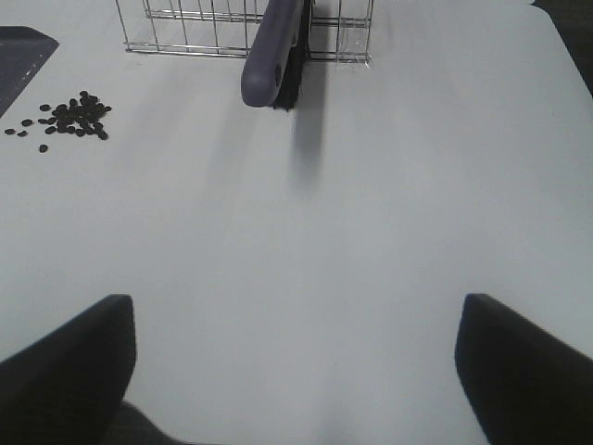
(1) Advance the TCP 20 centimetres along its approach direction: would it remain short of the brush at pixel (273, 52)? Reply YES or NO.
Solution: YES
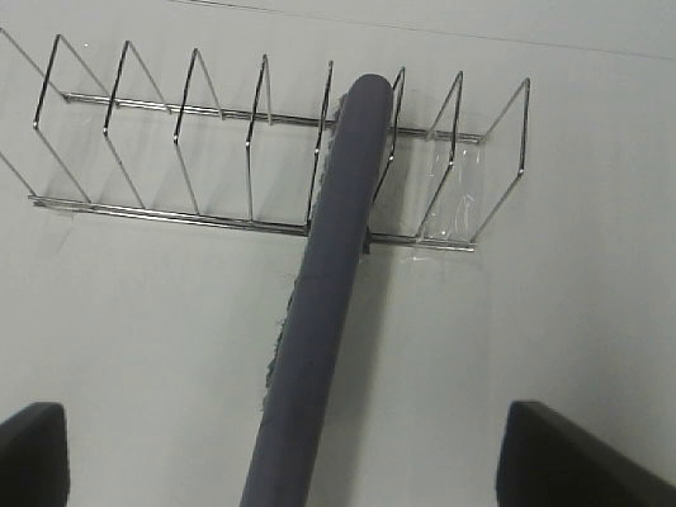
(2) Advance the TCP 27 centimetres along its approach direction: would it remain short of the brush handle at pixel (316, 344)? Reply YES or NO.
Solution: NO
